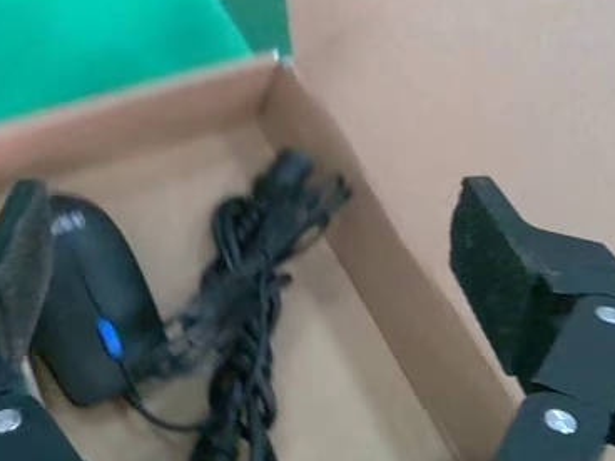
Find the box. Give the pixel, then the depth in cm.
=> (432, 336), 37 cm
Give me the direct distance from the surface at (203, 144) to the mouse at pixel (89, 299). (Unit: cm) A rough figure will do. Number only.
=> 13
